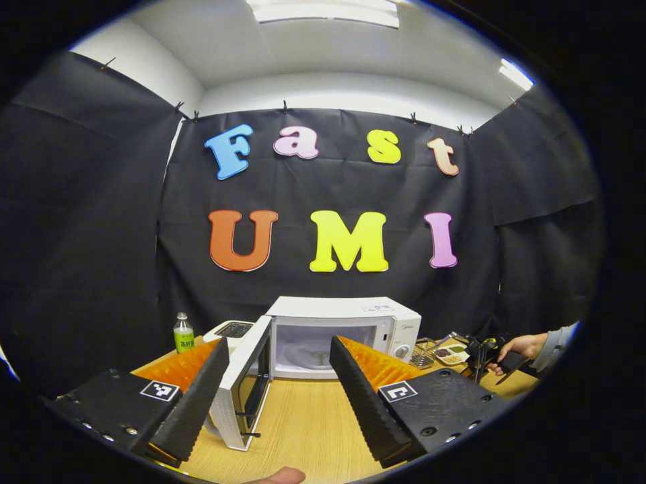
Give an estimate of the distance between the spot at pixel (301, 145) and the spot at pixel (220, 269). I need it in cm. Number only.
78.0
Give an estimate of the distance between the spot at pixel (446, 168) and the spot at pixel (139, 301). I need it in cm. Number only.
171.8
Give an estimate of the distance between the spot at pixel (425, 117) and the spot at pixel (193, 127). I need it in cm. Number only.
149.3
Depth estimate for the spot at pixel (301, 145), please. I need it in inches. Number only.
38.4
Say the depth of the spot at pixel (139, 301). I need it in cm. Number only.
62.1
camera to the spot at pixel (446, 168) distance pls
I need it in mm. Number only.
1029
